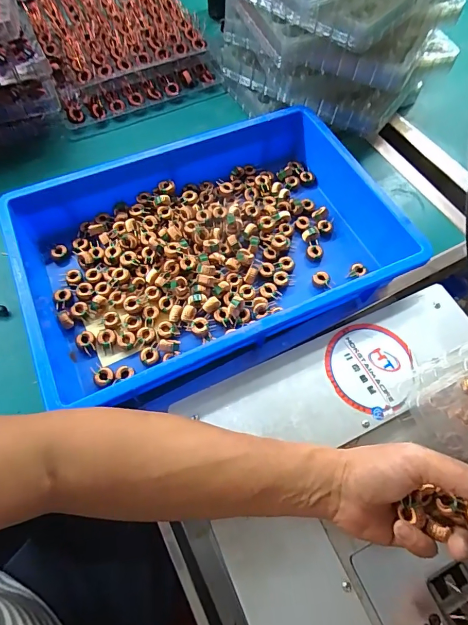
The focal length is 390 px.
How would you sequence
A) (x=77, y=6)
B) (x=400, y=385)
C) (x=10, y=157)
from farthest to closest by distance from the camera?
1. (x=77, y=6)
2. (x=10, y=157)
3. (x=400, y=385)

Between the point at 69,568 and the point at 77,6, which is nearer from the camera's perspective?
the point at 69,568

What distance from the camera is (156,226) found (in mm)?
497

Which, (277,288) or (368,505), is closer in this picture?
(368,505)

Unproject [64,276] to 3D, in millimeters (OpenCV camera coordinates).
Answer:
(-215, -46, 481)

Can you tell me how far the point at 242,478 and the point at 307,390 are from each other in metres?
0.121

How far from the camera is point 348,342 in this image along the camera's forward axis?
1.396 feet

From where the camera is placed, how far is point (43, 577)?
40.8cm

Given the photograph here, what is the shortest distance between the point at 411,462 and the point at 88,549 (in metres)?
0.350

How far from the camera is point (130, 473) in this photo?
1.006ft

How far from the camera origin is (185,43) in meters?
0.621

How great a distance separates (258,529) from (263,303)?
23.5 centimetres

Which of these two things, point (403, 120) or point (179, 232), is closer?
point (179, 232)

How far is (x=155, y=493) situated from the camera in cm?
31.1

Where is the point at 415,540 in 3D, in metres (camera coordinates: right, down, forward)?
(0.135, 0.168, 0.300)

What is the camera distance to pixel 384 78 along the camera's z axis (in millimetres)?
527

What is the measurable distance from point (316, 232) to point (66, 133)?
0.422m

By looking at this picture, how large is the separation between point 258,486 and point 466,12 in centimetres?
73.1

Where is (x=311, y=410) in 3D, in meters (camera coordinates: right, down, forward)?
(0.078, 0.097, 0.395)

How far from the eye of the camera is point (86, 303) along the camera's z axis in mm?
463

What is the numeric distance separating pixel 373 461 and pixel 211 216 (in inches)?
13.55

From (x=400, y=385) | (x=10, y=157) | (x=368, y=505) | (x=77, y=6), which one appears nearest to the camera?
(x=368, y=505)

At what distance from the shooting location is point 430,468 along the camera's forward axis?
29.8cm
